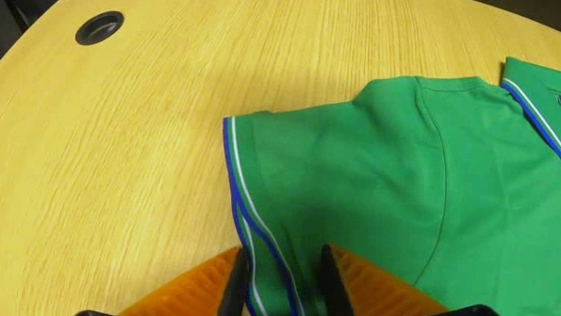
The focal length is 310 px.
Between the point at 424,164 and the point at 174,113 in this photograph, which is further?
the point at 174,113

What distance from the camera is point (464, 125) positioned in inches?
6.46

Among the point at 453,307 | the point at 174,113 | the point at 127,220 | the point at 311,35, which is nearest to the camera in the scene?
the point at 453,307

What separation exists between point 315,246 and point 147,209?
0.090m

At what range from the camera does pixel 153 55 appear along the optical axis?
0.204m

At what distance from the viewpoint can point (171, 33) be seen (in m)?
0.216

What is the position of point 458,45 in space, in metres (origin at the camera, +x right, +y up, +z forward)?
(0.150, 0.104, 0.204)

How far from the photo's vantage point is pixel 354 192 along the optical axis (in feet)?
0.501

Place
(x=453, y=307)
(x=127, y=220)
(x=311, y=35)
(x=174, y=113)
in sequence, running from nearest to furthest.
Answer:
(x=453, y=307), (x=127, y=220), (x=174, y=113), (x=311, y=35)

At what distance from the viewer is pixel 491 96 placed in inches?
6.68

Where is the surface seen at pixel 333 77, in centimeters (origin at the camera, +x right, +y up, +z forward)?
(3.5, 5.9, 18.8)

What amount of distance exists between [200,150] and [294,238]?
0.245 feet

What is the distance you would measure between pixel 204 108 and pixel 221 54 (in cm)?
5.4

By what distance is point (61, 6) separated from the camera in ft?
0.863

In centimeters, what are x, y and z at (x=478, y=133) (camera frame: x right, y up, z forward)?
(12.6, 1.5, 16.2)

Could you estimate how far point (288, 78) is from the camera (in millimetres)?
189

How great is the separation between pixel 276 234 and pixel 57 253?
13.4cm

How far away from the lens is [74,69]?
202 mm

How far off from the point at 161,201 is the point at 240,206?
44 mm

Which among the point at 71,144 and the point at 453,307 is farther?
the point at 71,144

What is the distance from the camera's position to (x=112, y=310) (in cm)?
12.4

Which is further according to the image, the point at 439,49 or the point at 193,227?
the point at 439,49

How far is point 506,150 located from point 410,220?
89 millimetres
